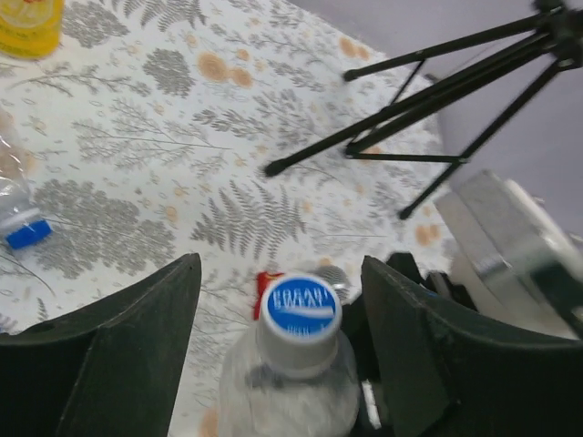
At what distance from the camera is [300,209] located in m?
0.47

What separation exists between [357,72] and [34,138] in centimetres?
45.8

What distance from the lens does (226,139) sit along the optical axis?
1.429 feet

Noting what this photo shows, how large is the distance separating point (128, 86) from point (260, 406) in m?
0.36

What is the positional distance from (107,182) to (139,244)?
6.8cm

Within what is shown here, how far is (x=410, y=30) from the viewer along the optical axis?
2.179ft

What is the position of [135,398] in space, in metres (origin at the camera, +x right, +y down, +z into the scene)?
(-0.037, 0.044, 0.089)

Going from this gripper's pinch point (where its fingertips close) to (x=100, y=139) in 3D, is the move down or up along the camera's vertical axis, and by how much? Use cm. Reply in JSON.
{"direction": "up", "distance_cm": 9.9}

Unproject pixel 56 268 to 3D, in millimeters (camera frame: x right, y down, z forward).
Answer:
(-196, 40, 304)

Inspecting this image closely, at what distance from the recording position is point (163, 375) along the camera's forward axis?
0.357 feet

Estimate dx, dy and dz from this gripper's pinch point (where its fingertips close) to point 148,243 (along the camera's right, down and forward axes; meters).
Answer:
(-0.133, 0.003, 0.203)

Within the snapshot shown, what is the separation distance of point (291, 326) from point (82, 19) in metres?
0.41

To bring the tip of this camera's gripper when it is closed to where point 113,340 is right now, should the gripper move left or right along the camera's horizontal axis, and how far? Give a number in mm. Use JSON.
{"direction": "left", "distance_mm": 36}

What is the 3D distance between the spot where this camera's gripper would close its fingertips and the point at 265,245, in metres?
0.28

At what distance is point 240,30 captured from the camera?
0.49 meters

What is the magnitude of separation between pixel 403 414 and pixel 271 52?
0.52 meters

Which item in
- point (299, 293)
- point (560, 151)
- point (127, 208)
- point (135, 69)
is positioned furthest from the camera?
point (560, 151)

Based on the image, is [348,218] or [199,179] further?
[348,218]

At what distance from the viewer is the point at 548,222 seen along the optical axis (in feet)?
0.35

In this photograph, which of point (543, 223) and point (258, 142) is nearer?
point (543, 223)

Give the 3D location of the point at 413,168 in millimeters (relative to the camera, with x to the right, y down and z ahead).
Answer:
(235, -97, 651)

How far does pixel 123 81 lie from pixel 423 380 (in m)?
0.40

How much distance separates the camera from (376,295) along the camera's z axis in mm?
130

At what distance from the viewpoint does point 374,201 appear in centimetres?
56.5

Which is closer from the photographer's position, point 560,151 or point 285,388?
point 285,388

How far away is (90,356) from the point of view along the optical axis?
2.69 inches

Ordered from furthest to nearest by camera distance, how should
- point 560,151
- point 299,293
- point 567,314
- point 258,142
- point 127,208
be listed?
1. point 560,151
2. point 258,142
3. point 127,208
4. point 299,293
5. point 567,314
